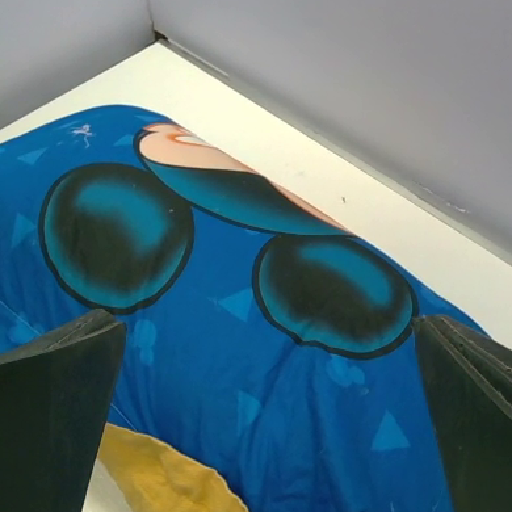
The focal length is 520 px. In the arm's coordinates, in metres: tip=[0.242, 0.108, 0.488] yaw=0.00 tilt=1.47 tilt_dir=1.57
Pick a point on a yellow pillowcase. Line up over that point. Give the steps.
Yellow pillowcase: pixel (180, 498)
Going straight down, the gripper lands at: (262, 490)
Offset right in the image ≈ -0.062 m
Offset up in the image ≈ -0.001 m
Image right, in the arm's axes = (cos(yaw), sin(yaw)) = (cos(0.00), sin(0.00)) = (1.000, 0.000)
Image up, in the arm's axes = (-sin(yaw), cos(yaw)) = (0.000, 1.000)
Move = offset right × image right + offset up × image up = -0.062 × (1.000, 0.000) + (-0.001) × (0.000, 1.000) = (-0.062, -0.001) m
Target = tip + move = (0.242, 0.108) + (-0.062, -0.001) = (0.180, 0.107) m
Distance to move = √((-0.062)² + (-0.001)²) = 0.062 m
Already lined up (within 0.02 m)? 0.062 ≥ 0.02, so no
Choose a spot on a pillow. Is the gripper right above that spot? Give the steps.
Pillow: pixel (271, 366)
Going straight down, the gripper lands at: (262, 490)
Offset right in the image ≈ 0.005 m
Offset up in the image ≈ 0.087 m
Image right, in the arm's axes = (cos(yaw), sin(yaw)) = (cos(0.00), sin(0.00)) = (1.000, 0.000)
Image up, in the arm's axes = (-sin(yaw), cos(yaw)) = (0.000, 1.000)
Move = offset right × image right + offset up × image up = 0.005 × (1.000, 0.000) + 0.087 × (0.000, 1.000) = (0.005, 0.087) m
Target = tip + move = (0.242, 0.108) + (0.005, 0.087) = (0.247, 0.195) m
Distance to move = √(0.005² + 0.087²) = 0.087 m
Lined up (within 0.02 m)? 0.087 ≥ 0.02, so no
